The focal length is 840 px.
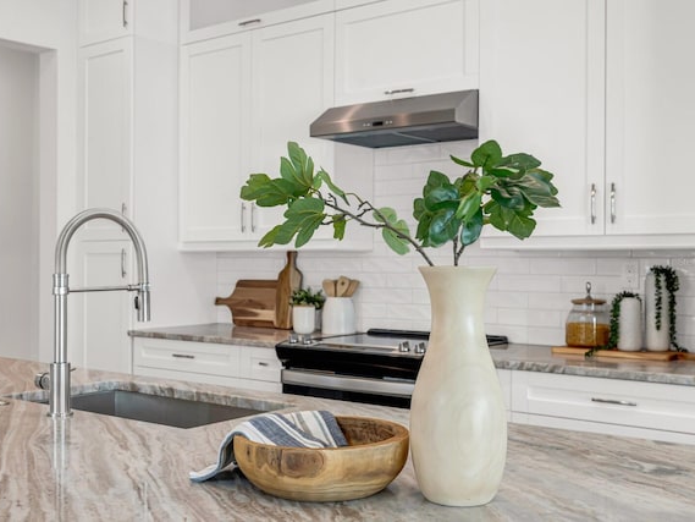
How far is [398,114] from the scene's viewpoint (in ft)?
12.0

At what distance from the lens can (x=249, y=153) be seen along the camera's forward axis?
442 centimetres

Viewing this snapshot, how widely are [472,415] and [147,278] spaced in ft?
3.42

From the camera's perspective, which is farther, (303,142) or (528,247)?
(303,142)

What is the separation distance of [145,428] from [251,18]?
301 centimetres

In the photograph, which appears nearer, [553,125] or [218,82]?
[553,125]

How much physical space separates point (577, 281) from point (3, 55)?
14.1 ft

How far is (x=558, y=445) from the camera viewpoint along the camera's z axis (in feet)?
5.61

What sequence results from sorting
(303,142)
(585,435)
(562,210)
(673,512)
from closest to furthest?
1. (673,512)
2. (585,435)
3. (562,210)
4. (303,142)

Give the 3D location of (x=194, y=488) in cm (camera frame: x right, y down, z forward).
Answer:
(-25, 38, 139)

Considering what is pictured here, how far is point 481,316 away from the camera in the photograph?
4.30ft

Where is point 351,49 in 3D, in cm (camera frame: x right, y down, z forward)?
(2, -100, 399)

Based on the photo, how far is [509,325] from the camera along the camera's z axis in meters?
3.89

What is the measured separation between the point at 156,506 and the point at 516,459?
0.68m

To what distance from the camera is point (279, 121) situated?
14.1ft

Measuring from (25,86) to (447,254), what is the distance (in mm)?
3554

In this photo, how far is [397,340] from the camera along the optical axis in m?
3.95

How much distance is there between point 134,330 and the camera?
451 centimetres

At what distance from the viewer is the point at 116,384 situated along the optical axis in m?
2.53

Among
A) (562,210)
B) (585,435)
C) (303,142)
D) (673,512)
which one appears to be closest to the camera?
(673,512)

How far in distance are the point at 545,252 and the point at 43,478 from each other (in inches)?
107

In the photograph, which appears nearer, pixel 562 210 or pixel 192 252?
pixel 562 210

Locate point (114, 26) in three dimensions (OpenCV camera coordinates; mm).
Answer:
(-1270, -1276, 4577)
